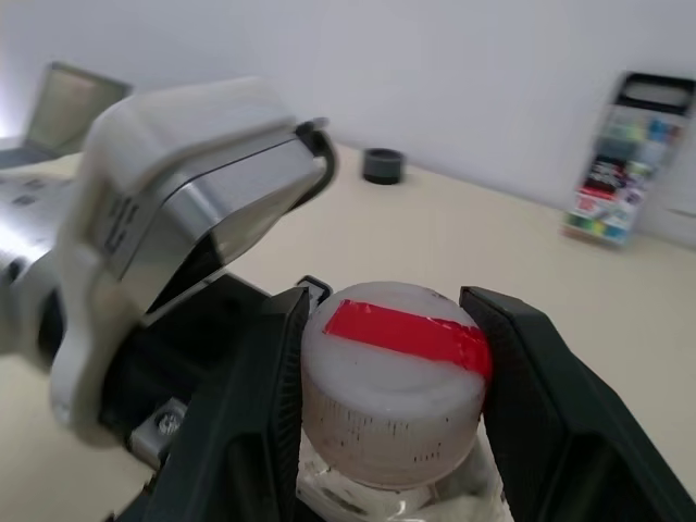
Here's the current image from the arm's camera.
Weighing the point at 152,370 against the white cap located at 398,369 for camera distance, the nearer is the white cap located at 398,369.
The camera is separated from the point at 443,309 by 0.088 m.
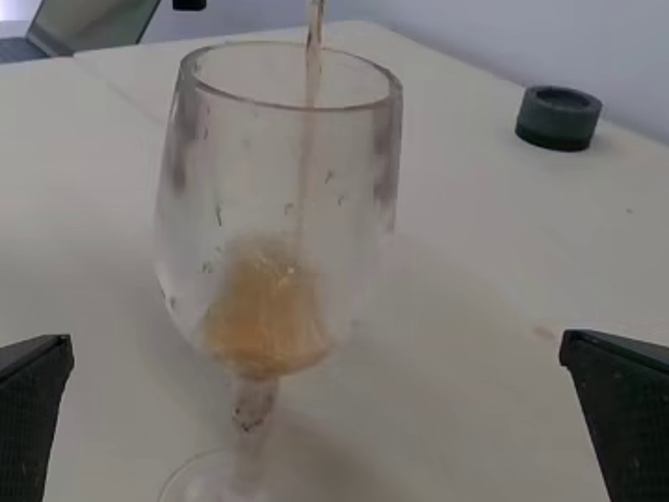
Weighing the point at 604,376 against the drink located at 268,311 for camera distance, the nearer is the point at 604,376.
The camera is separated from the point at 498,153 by 0.617 m.
